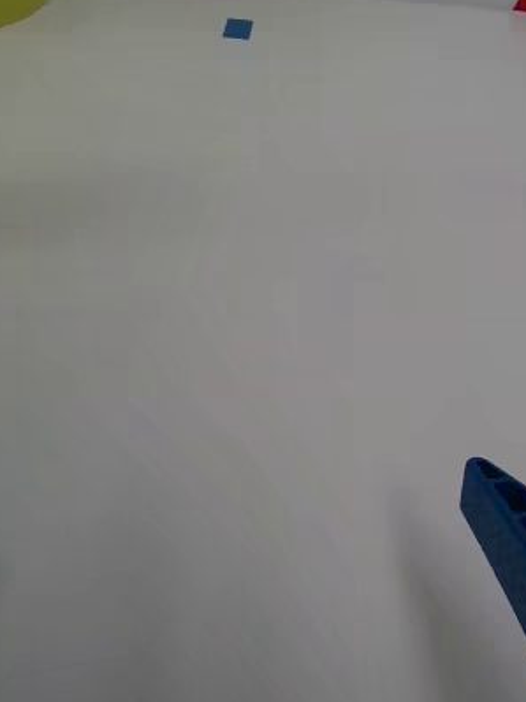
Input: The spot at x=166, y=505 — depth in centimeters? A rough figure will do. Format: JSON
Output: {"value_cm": 20}
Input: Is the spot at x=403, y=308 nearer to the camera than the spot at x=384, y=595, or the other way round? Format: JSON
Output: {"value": "spot at x=384, y=595"}
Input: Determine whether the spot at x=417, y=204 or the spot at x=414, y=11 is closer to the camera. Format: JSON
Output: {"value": "spot at x=417, y=204"}
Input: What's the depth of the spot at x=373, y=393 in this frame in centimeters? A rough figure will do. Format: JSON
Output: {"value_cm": 24}
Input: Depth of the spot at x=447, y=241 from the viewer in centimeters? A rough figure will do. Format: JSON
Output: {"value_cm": 31}
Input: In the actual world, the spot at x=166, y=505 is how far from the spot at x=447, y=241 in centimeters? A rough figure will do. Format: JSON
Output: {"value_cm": 18}
